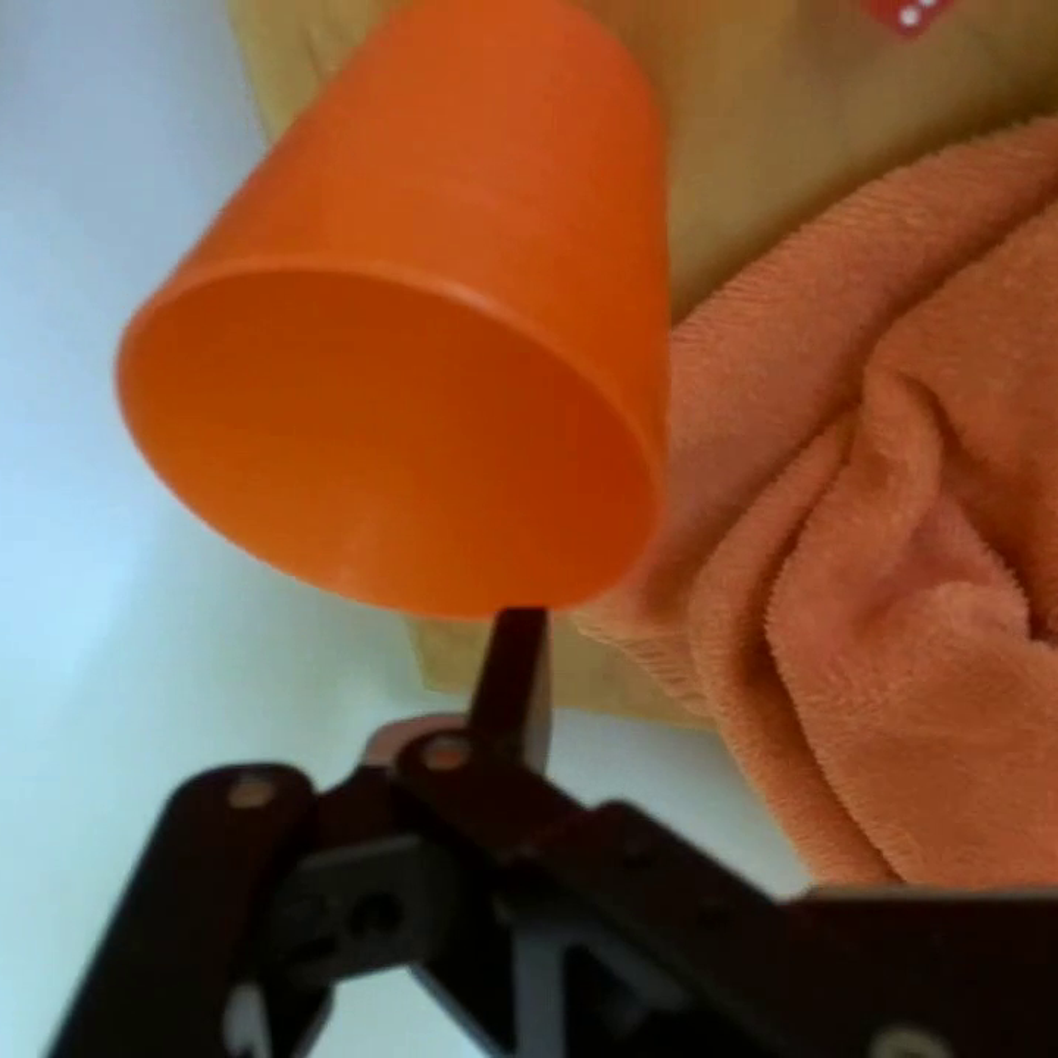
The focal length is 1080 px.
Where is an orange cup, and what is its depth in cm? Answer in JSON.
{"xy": [393, 365], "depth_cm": 19.1}
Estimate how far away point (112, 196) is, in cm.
23.4
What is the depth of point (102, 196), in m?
0.23
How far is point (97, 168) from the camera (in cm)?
22.8
